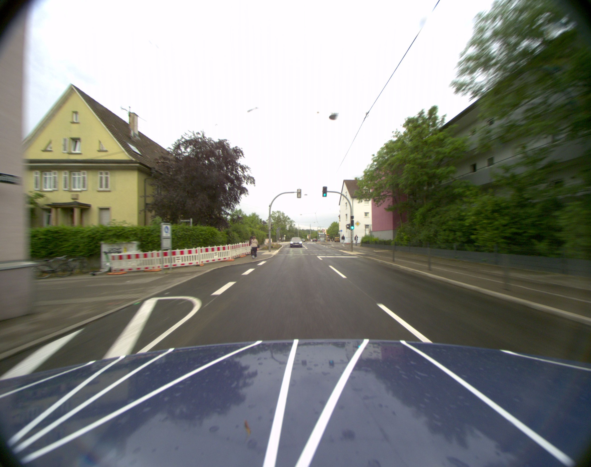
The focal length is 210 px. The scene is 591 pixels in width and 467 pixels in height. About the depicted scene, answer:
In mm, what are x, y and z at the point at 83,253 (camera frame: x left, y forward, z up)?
(13067, 12702, -1105)

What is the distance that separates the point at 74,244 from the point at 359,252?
20503mm

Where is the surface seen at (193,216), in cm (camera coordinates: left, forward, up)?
(757, 1527, 139)

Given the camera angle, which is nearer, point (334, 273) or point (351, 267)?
point (334, 273)

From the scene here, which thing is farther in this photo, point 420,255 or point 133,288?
point 420,255

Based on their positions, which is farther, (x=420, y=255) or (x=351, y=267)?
(x=420, y=255)

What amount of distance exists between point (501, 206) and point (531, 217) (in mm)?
1095

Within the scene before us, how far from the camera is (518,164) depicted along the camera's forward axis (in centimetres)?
1168

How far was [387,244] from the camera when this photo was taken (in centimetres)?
2272

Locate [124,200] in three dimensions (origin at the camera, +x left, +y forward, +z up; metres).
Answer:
(14.26, 17.23, 2.93)

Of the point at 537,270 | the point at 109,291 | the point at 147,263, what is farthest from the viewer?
the point at 147,263

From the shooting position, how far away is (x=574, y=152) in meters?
9.35

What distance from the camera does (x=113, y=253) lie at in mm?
12391

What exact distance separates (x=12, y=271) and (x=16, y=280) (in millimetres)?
211

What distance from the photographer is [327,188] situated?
20.3 meters

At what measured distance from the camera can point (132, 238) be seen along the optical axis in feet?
41.8

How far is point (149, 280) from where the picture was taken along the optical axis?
30.4ft

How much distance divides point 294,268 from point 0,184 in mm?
9151

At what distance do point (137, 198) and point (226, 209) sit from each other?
24.0ft

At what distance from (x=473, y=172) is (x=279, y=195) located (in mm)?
16271

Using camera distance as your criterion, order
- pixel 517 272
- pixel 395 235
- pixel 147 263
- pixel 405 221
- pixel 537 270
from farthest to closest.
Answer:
1. pixel 405 221
2. pixel 395 235
3. pixel 147 263
4. pixel 517 272
5. pixel 537 270

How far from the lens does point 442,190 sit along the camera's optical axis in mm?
14970

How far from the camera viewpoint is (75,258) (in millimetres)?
12915
